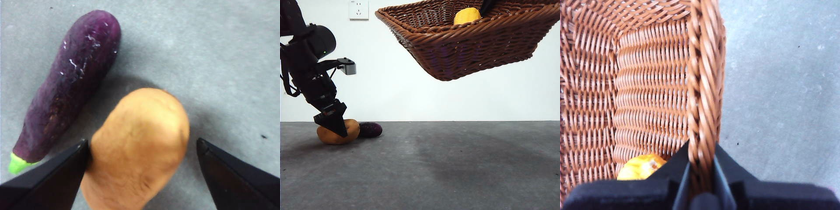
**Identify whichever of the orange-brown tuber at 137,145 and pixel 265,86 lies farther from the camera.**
pixel 265,86

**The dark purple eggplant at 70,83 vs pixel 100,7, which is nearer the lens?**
the dark purple eggplant at 70,83

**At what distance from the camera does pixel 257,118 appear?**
6 inches

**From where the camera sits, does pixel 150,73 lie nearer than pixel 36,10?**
yep

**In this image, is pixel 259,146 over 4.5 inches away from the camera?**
yep

